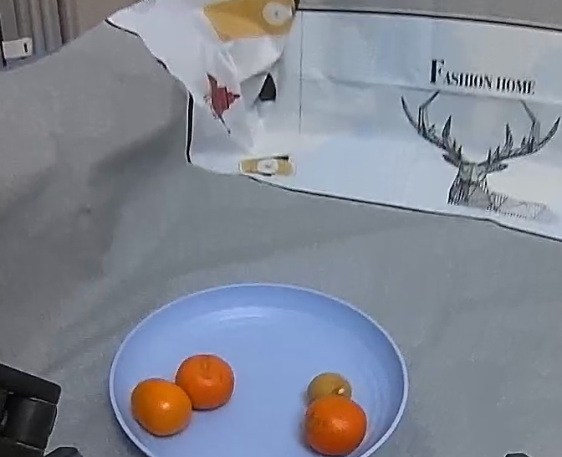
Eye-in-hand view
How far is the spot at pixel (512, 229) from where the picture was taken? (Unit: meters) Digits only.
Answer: 0.610
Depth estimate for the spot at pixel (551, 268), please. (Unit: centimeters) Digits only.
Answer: 55.1
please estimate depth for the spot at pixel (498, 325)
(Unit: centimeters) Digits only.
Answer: 48.5
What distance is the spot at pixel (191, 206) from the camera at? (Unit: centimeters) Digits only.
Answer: 63.8
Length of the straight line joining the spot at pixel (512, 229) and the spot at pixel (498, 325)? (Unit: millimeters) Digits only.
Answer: 159
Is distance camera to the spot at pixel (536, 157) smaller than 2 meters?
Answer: Yes.
